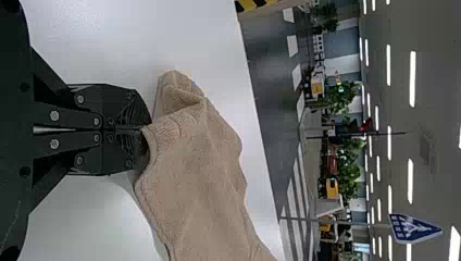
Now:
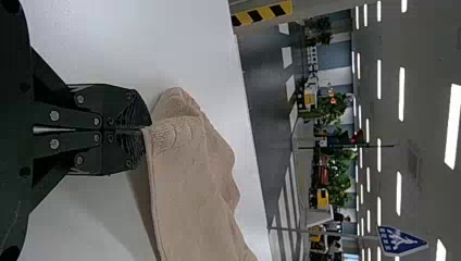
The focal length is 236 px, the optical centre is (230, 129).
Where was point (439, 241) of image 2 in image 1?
[453, 228]
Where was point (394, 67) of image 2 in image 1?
[405, 52]
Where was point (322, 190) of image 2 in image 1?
[331, 180]
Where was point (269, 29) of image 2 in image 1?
[273, 17]
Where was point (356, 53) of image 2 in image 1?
[363, 40]
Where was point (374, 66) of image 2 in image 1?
[383, 52]
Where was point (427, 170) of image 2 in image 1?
[441, 156]
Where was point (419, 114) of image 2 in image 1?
[431, 99]
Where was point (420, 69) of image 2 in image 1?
[432, 51]
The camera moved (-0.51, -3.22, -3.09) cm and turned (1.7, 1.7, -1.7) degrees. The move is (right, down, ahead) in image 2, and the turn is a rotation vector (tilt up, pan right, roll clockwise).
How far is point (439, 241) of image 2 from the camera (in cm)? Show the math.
Same point in image 1: (453, 228)
Lens distortion: small
Corrected for the turn = (453, 228) rotated by (-1.7, -1.7, 1.7) degrees = (440, 240)
Parallax in x = 440 - 439 = 1 px, too small to triangulate
Depth by eye ≈ 410.4 cm
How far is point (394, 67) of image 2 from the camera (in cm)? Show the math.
Same point in image 1: (405, 52)
Lens distortion: small
Corrected for the turn = (405, 52) rotated by (-1.7, -1.7, 1.7) degrees = (395, 66)
Parallax in x = 395 - 394 = 1 px, too small to triangulate
Depth by eye ≈ 605.6 cm
